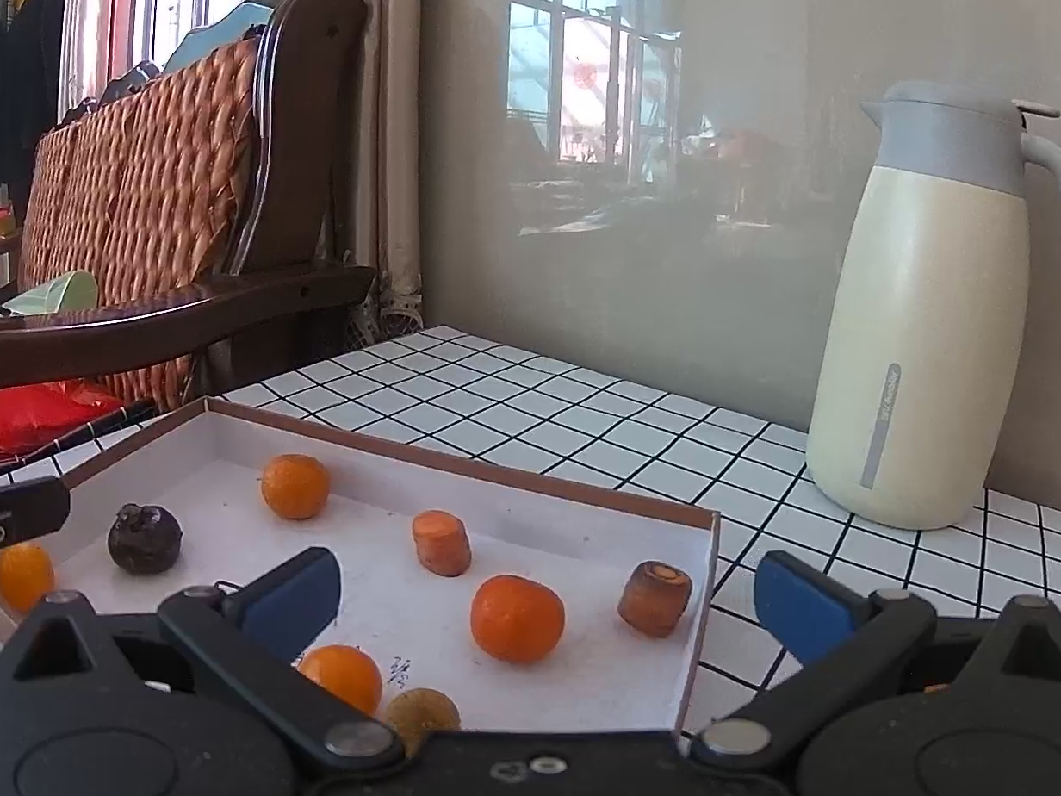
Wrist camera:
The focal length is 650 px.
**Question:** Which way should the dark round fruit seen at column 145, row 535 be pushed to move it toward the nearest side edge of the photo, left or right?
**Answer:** left

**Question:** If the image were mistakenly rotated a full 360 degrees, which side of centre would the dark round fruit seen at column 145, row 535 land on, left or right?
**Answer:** left

